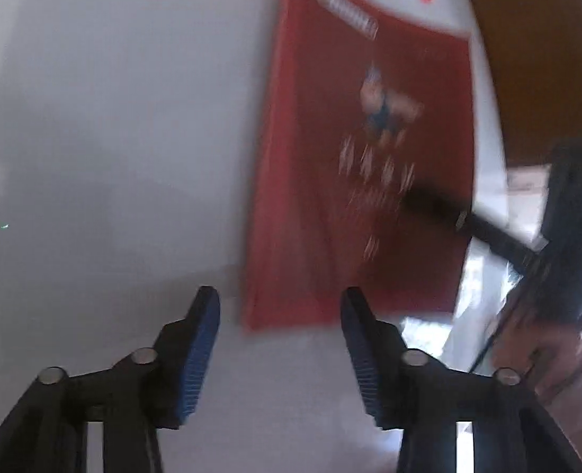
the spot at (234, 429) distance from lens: 14 cm.
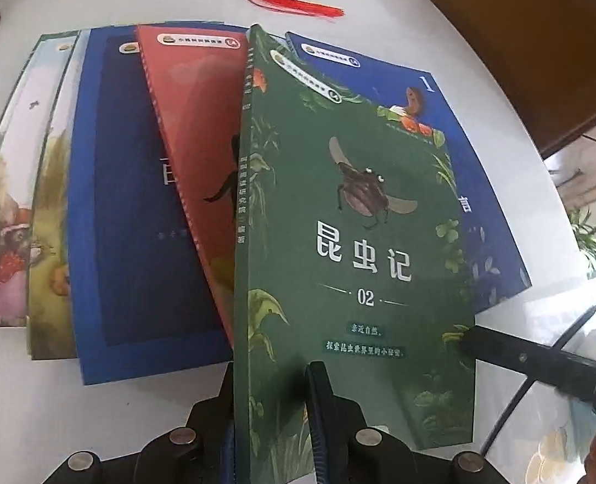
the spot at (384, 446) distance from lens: 7 cm.
